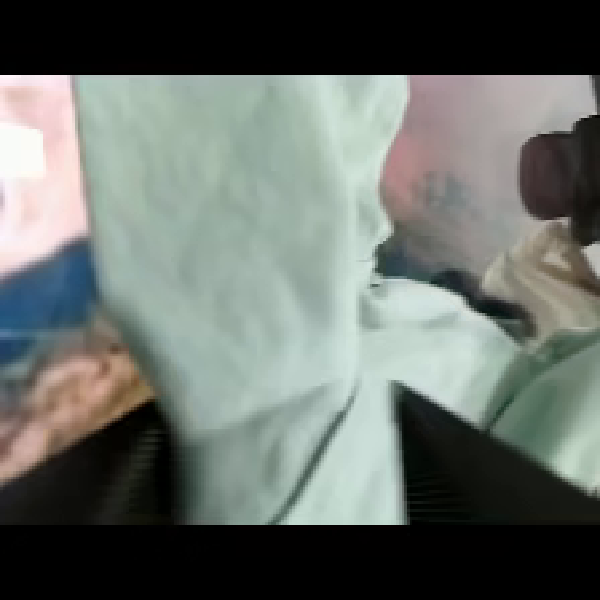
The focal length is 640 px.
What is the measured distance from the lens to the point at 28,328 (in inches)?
6.48

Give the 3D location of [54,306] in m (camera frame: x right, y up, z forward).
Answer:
(-0.059, 0.001, 0.169)

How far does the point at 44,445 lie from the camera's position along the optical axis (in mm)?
171

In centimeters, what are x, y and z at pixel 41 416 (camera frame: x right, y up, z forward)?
(-6.3, -2.8, 16.9)

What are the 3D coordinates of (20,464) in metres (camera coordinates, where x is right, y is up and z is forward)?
(-0.067, -0.040, 0.166)

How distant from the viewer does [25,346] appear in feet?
0.539

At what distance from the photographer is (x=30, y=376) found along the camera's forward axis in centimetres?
16.6

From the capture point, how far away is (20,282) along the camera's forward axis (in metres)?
0.162

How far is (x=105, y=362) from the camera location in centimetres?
18.2

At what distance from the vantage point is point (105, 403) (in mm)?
183

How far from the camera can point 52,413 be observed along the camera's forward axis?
0.172 metres

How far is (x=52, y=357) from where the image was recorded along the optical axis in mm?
170
